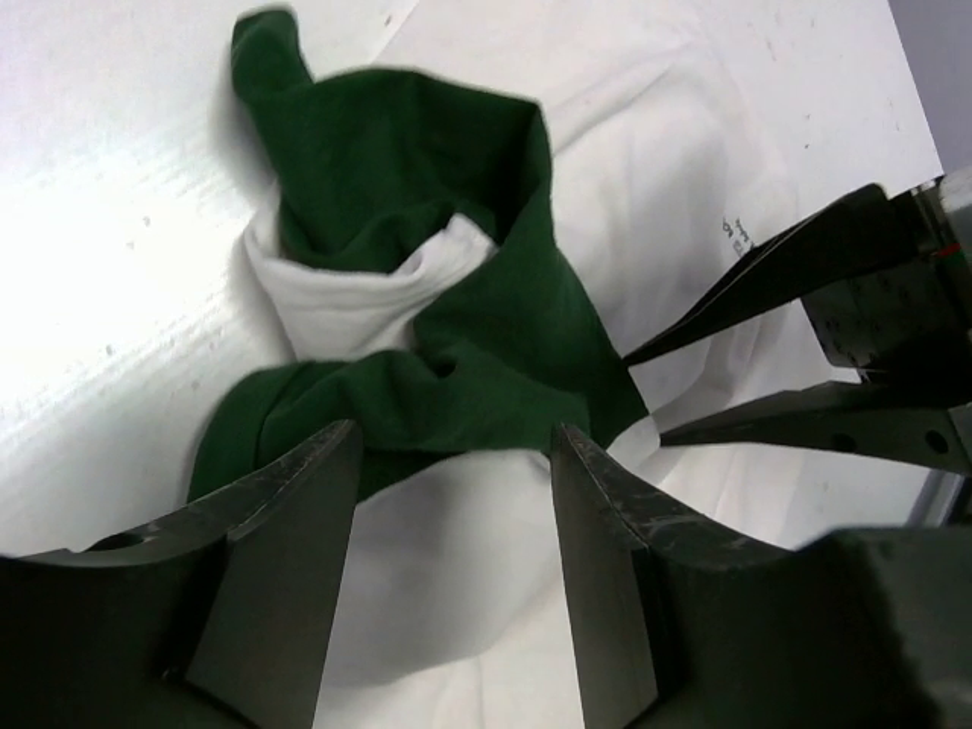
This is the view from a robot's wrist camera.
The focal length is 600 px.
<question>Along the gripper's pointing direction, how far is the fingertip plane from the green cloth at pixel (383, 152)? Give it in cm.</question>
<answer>Around 11.0cm.</answer>
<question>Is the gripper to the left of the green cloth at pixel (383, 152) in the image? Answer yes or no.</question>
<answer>No.</answer>
